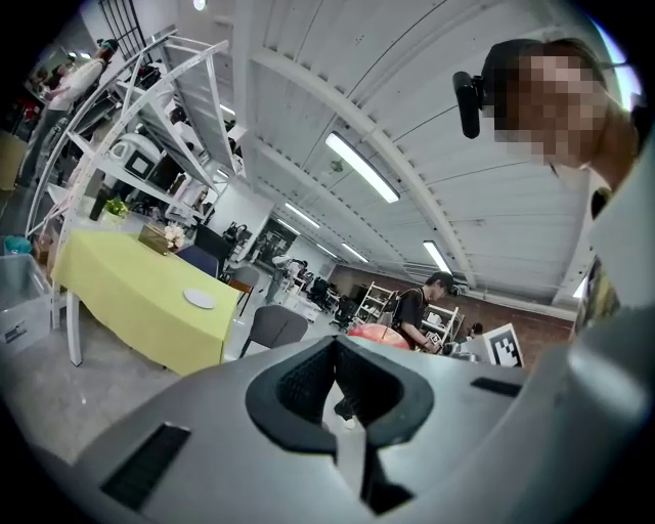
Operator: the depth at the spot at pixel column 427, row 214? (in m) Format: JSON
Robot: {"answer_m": 2.27}
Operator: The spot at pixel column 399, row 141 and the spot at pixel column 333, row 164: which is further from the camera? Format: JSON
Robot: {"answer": "spot at pixel column 333, row 164"}
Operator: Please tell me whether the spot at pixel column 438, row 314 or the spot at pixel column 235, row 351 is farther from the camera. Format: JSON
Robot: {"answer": "spot at pixel column 438, row 314"}
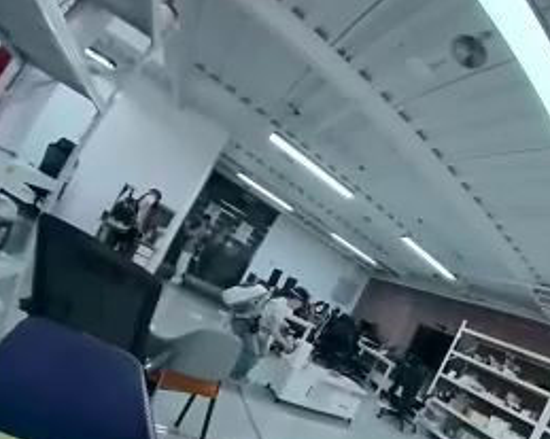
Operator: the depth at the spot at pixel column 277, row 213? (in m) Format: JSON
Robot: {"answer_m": 5.46}
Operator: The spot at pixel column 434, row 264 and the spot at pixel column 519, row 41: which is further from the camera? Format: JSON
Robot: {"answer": "spot at pixel column 434, row 264"}
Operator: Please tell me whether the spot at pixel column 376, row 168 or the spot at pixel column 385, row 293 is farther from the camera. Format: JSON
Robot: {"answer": "spot at pixel column 385, row 293"}
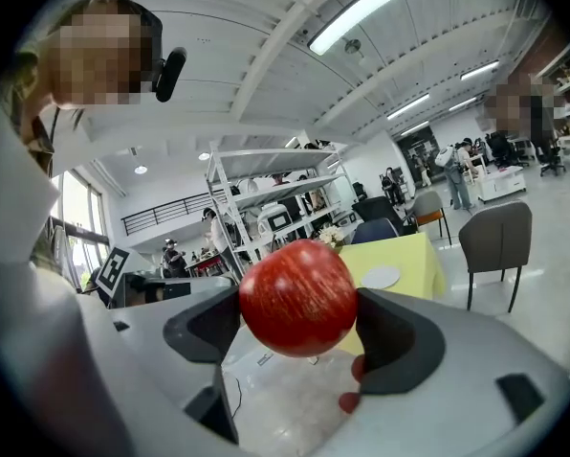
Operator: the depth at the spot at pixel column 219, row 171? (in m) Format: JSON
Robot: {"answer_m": 1.12}
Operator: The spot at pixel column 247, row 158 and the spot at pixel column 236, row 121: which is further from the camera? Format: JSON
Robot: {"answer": "spot at pixel column 236, row 121"}
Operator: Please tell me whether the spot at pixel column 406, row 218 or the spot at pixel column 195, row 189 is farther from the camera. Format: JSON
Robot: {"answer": "spot at pixel column 195, row 189"}
